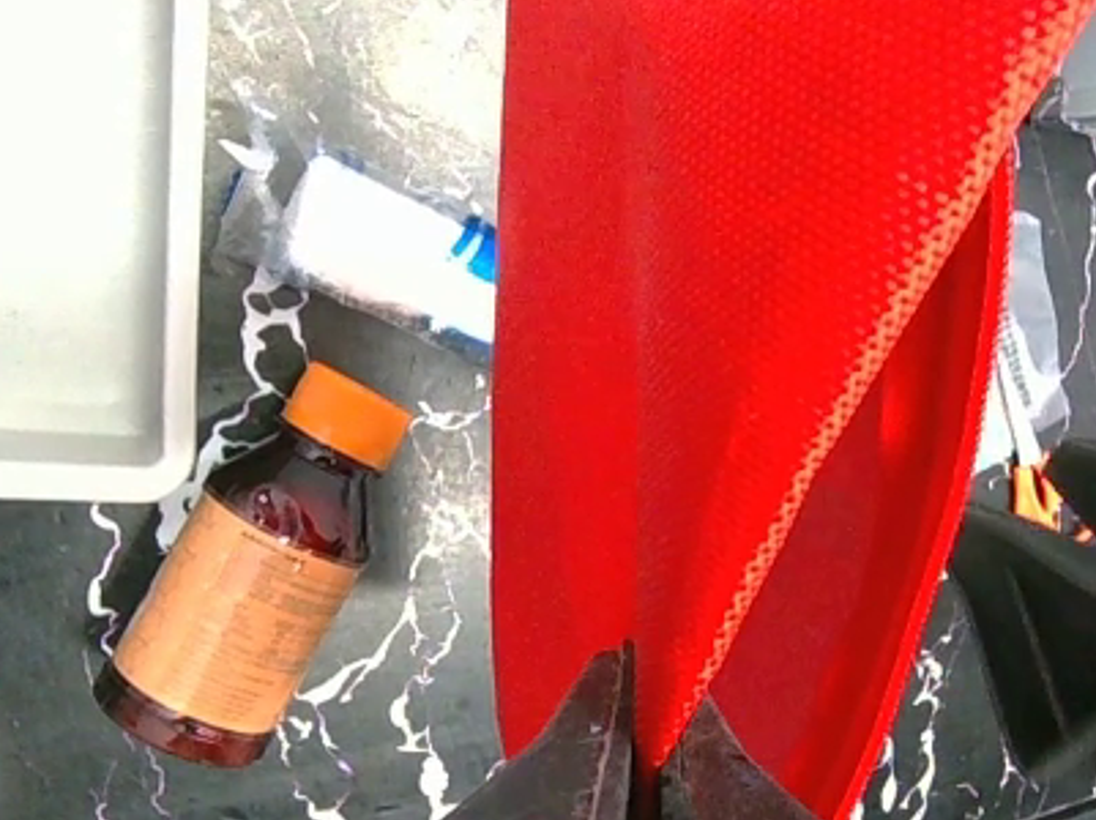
how long is the thing, the amber bottle near (217, 651)
Round it.
=> 10 centimeters.
The amber bottle near (217, 651) is how far from the camera? Round it.
=> 25 centimeters.
Does the width of the amber bottle near (217, 651) exceed 3 centimeters?
=> Yes.
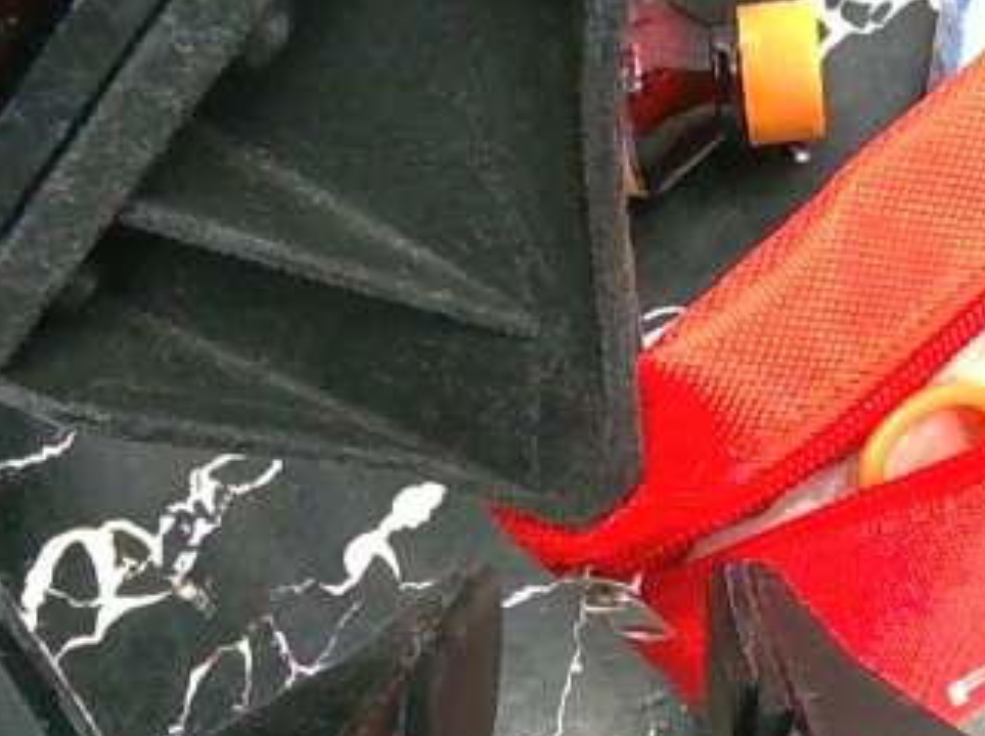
how long is the thing, the orange cap near (780, 75)
Round it.
=> 3 centimeters.
The orange cap near (780, 75) is how far from the camera? Round it.
=> 24 centimeters.
Does the width of the orange cap near (780, 75) exceed 2.9 centimeters?
=> No.
